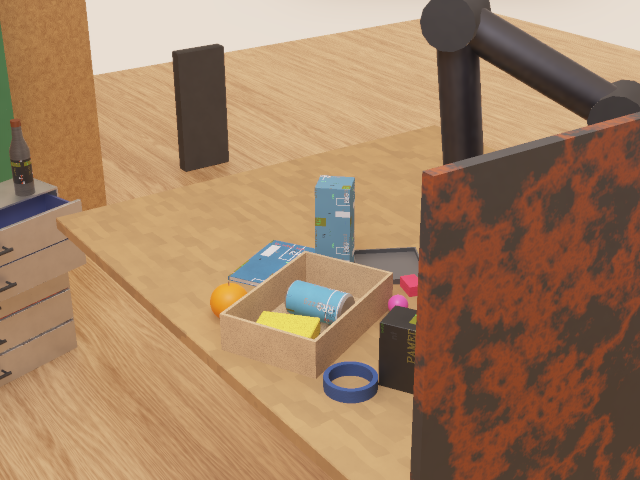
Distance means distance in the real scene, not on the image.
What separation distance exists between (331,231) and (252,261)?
213 millimetres

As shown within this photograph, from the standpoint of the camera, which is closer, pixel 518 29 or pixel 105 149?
pixel 518 29

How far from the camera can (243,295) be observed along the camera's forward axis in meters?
1.925

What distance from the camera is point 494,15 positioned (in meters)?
1.668

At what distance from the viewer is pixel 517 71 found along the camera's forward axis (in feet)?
5.478

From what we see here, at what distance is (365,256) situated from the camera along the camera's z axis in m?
2.194

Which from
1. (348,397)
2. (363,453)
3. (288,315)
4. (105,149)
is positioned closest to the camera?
(363,453)

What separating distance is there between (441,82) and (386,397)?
1.776 ft

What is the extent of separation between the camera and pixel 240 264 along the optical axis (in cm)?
216.9

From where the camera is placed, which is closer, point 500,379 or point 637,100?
point 500,379

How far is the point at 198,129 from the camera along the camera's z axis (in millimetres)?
4757

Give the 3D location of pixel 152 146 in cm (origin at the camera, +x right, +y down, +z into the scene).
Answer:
(-84.9, -47.4, 512.9)

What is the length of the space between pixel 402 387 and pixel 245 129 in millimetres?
3770

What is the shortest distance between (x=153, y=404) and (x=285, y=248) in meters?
1.062

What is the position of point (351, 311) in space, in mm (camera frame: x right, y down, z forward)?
(57, 130, 1834)

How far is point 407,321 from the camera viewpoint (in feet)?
5.556

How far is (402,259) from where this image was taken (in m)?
2.180
